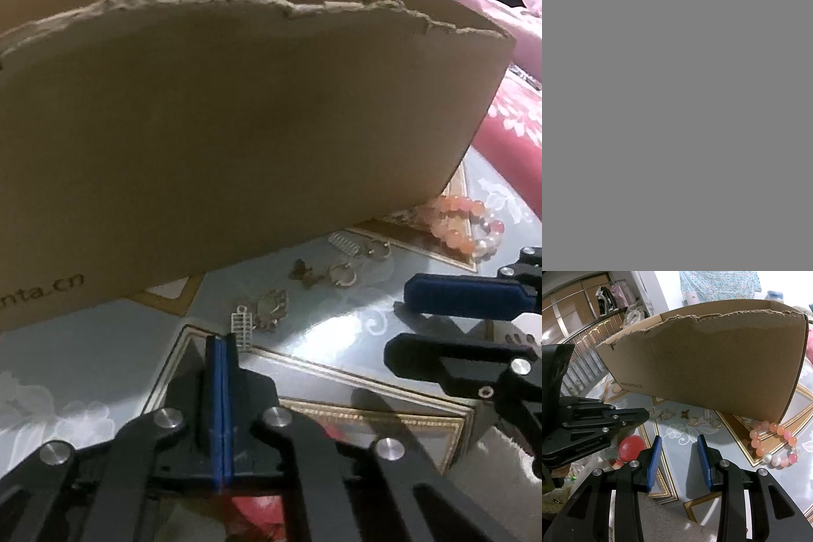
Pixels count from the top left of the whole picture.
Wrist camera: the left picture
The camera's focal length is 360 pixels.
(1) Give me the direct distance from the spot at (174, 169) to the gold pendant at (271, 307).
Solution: 0.071m
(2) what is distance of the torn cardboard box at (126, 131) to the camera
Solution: 0.078m
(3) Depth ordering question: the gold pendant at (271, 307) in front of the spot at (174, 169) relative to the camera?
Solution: no
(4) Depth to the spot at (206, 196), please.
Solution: 0.111m
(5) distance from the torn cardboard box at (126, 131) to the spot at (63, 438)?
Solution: 0.104m
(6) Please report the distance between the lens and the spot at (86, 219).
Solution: 0.094m
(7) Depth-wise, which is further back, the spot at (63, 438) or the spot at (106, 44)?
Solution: the spot at (63, 438)
